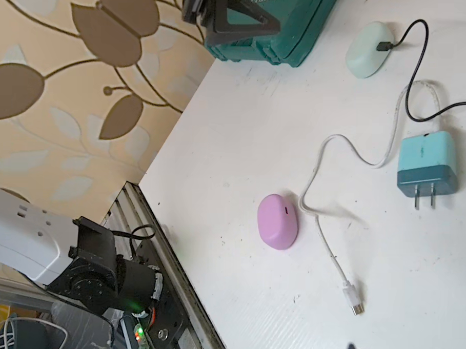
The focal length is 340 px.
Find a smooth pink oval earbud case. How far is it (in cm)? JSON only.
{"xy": [277, 213], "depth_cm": 37.3}
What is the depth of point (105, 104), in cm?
67.3
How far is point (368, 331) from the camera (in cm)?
28.4
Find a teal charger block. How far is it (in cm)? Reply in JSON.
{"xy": [427, 154], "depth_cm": 28.0}
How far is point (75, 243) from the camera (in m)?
0.410
